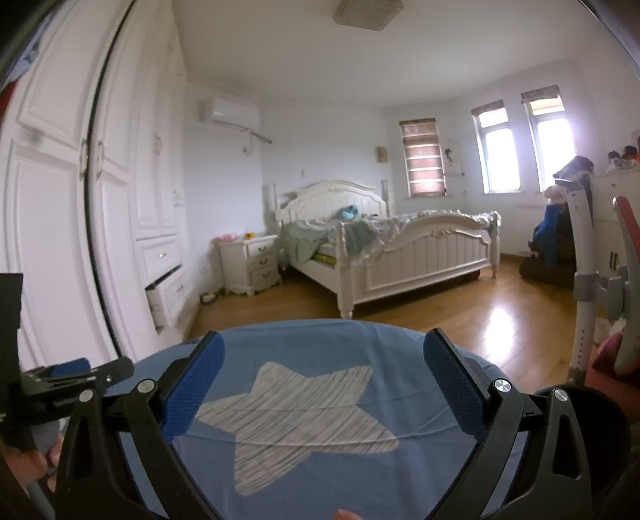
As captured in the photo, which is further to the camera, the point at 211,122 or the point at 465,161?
the point at 465,161

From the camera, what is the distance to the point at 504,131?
8.249ft

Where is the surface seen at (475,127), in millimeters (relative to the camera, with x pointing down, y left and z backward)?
(-2228, -2457, -2952)

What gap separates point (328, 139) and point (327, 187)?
2.754 feet

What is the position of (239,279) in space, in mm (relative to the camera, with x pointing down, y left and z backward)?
(152, 914, -2649)

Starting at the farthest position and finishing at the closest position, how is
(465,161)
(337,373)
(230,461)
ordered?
(465,161) → (337,373) → (230,461)

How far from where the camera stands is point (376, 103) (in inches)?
142.06

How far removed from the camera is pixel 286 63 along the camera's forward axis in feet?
7.510

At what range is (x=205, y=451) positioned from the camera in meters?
0.172

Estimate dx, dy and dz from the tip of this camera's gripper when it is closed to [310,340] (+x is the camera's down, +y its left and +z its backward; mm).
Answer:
(84, 20, -260)

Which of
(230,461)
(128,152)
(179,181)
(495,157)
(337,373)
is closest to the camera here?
(230,461)

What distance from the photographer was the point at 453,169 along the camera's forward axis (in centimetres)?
353.1

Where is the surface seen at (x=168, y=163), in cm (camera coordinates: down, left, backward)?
(-80.7, 120.6, -155.2)

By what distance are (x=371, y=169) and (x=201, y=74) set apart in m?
3.044

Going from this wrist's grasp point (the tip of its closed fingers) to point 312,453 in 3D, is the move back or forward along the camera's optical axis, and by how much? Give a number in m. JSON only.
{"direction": "forward", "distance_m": 0.050}

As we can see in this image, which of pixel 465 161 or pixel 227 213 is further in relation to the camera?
pixel 465 161

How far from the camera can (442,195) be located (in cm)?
375.0

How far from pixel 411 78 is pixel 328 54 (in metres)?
1.371

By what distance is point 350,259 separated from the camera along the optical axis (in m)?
1.591

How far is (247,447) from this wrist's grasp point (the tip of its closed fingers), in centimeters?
16.8

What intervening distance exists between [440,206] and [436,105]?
6.233ft

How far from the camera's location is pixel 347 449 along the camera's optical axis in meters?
0.181

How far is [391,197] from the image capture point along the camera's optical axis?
406.8 centimetres

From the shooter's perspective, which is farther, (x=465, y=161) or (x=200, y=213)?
(x=465, y=161)

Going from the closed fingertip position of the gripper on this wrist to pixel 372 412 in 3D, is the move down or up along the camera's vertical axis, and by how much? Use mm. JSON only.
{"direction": "down", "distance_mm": 118}

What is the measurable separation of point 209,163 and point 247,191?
68.7 centimetres

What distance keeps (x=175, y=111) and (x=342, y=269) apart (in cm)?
201.6
